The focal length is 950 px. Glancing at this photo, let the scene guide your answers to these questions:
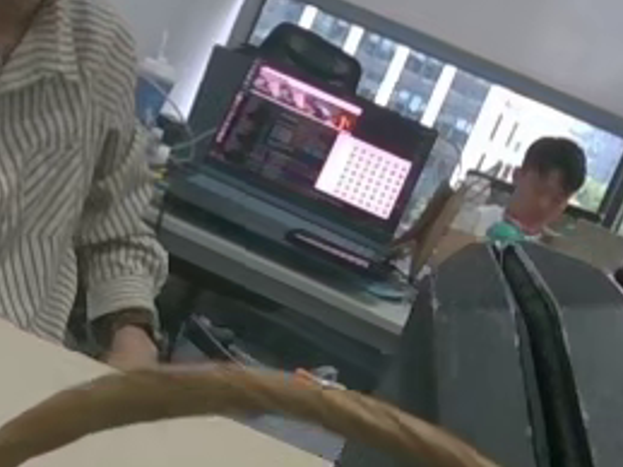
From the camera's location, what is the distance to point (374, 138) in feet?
4.941

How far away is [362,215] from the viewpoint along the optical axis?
1.517 m

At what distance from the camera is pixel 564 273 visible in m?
0.082

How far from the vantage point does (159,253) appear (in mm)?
1159

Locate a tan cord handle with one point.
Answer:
[111, 417]

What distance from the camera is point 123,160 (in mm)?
1122

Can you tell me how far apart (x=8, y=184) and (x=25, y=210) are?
0.039 meters

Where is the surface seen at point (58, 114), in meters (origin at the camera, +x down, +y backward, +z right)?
(-0.126, -1.024, -0.265)

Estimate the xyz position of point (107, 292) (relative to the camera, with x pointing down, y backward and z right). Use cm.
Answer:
(6.6, -108.4, -22.6)

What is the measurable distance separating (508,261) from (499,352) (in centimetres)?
1.4

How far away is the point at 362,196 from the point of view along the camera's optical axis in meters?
1.508

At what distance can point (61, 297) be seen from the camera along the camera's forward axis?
1.067 metres

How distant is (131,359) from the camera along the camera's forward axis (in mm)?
1030

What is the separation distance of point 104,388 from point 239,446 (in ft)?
2.001
